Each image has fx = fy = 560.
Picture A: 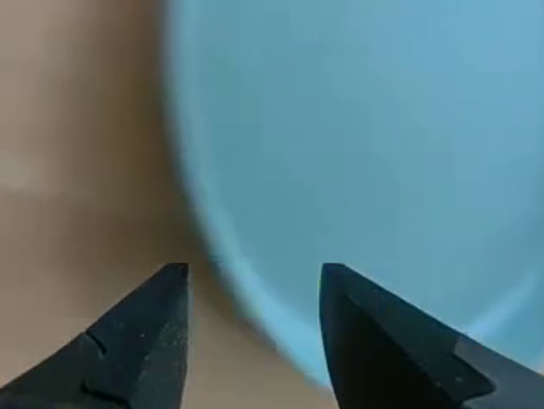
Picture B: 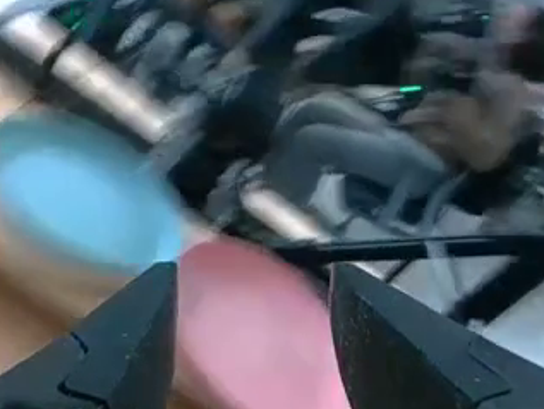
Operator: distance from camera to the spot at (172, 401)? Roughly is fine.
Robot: 45 cm
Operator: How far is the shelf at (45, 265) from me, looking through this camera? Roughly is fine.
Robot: 38 cm
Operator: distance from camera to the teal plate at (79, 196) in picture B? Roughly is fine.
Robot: 47 cm
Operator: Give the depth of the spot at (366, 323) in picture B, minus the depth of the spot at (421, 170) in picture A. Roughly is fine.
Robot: -8 cm
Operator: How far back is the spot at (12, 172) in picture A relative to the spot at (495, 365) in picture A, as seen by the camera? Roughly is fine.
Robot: 3 cm
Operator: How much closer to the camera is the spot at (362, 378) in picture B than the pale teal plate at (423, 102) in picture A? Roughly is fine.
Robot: 7 cm
